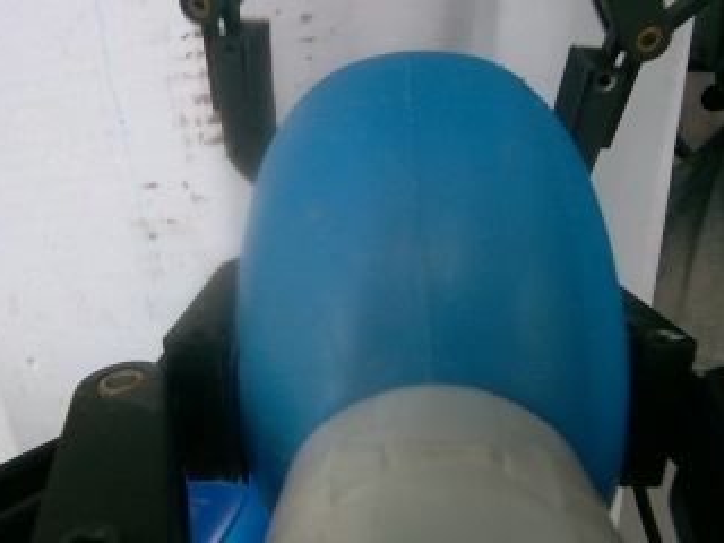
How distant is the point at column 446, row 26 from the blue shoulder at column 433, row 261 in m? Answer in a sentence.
The blue shoulder at column 433, row 261 and the point at column 446, row 26 sit about 0.213 m from each other.
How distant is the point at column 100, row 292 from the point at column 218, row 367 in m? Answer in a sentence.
The point at column 218, row 367 and the point at column 100, row 292 sit about 0.291 m from each other.
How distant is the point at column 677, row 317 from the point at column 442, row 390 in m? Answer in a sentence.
The point at column 442, row 390 and the point at column 677, row 317 sit about 0.400 m from each other.
